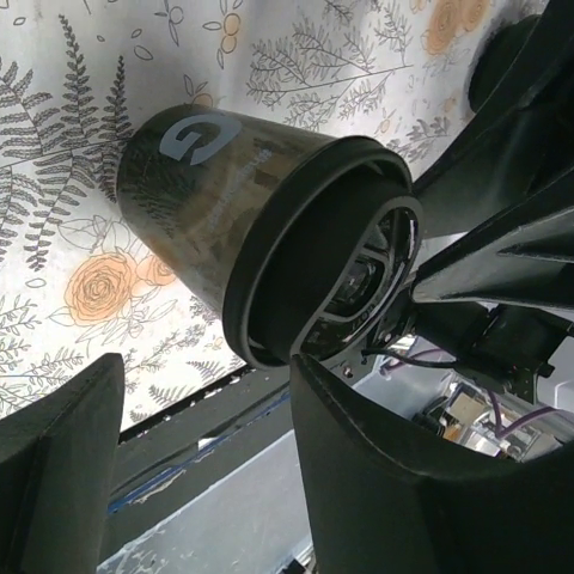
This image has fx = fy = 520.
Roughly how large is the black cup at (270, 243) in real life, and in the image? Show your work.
Real size ≈ 12.1 cm
Edge pixels: (123, 216), (410, 270)
Size in pixels = √((410 − 123)² + (270 − 216)²) = 292 px
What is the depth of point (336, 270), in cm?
14.8
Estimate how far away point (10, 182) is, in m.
0.194
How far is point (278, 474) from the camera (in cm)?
55.2
